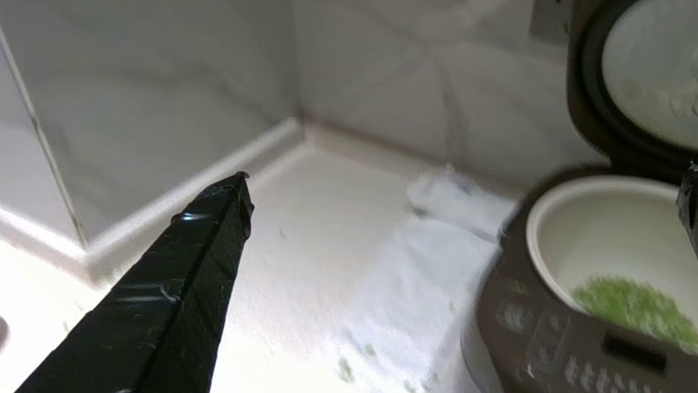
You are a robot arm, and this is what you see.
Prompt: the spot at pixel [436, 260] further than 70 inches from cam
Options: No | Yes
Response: No

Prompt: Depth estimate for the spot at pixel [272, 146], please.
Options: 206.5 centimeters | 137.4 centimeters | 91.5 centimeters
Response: 91.5 centimeters

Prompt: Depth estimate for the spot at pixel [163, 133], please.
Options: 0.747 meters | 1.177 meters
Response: 0.747 meters

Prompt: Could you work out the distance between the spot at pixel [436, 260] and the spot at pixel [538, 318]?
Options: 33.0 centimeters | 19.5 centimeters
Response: 33.0 centimeters

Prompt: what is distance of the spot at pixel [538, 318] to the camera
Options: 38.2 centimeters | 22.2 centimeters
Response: 38.2 centimeters

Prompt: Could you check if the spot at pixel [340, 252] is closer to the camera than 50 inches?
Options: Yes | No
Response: Yes

